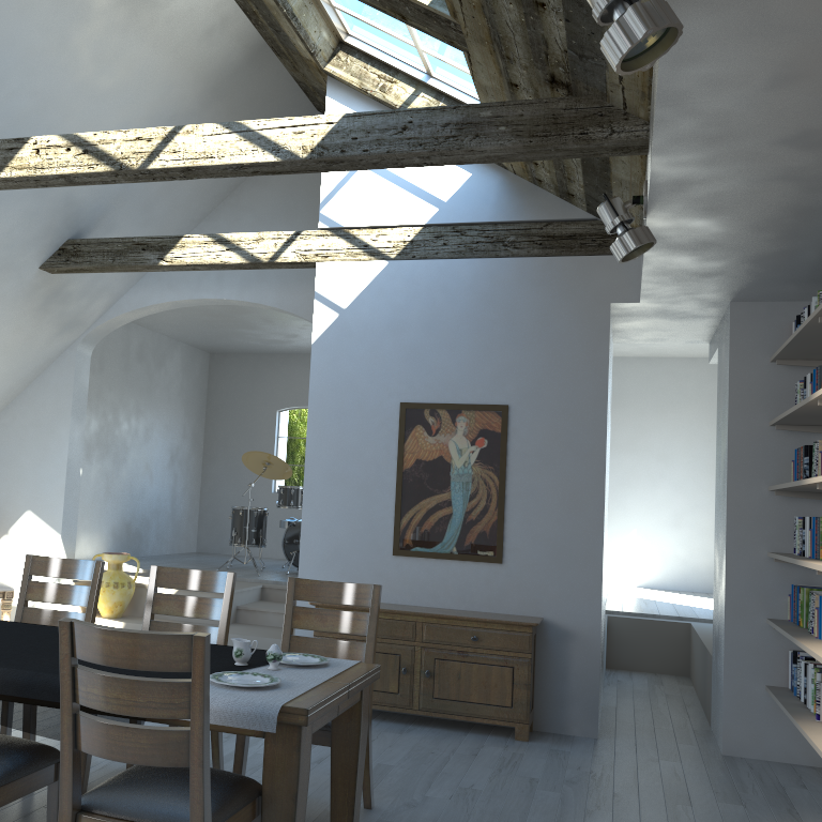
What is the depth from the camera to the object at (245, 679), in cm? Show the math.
Opposite edges: (210, 679), (280, 679)
Actual size across the line of sight ≈ 24.2 cm
Size in the image = 280 − 210 = 70 px
Focal length ≈ 950 px
Depth = focal length × actual size / size in the image = 950 × 24.2 / 70 = 328.4 cm
